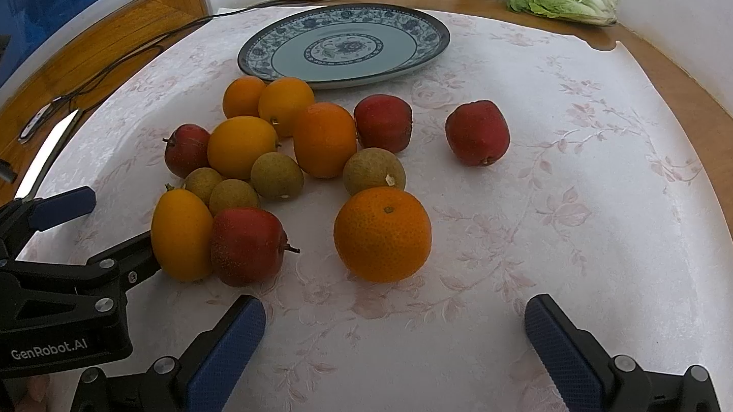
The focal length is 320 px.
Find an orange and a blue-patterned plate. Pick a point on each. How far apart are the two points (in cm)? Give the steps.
Orange: pixel (383, 228), depth ≈ 10.2 cm
Blue-patterned plate: pixel (348, 44), depth ≈ 24.2 cm
Difference across the image ≈ 15.2 cm
Depth difference = 24.2 - 10.2 = 14.0 cm
Distance = √(difference across the image² + depth difference²) = √(15.2² + 14.0²) = 20.7 cm
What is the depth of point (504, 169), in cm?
15.8
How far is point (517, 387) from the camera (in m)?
0.10
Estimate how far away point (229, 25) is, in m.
0.33
